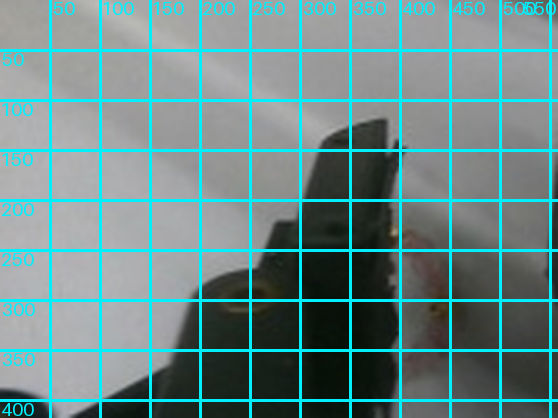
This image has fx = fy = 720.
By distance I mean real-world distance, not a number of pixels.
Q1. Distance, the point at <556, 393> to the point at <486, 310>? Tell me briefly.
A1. Somewhere around 0.017 m.

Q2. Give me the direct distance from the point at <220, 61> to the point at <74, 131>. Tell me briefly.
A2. Approximately 0.032 m.

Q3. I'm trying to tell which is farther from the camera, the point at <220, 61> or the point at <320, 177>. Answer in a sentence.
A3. That would be the point at <220, 61>.

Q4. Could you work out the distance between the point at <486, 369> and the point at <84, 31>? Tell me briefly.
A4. Roughly 0.109 m.

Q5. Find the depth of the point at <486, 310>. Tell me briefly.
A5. 0.117 m or so.

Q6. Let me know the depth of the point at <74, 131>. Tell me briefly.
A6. 0.150 m.

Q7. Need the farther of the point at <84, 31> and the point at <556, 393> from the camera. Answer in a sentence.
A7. The point at <84, 31> sits farther back.

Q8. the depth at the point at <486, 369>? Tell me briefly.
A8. Approximately 0.113 m.

